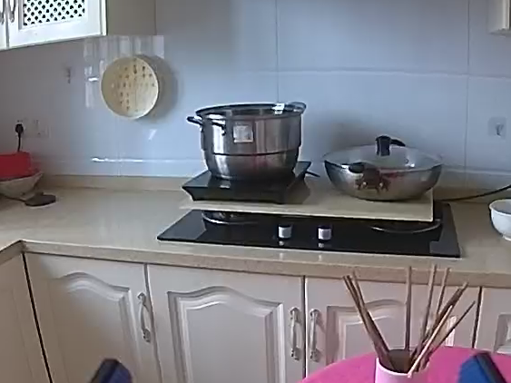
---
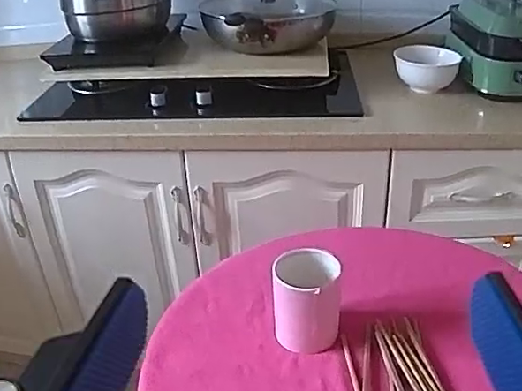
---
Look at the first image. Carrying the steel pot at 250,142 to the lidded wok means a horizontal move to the right in the frame.
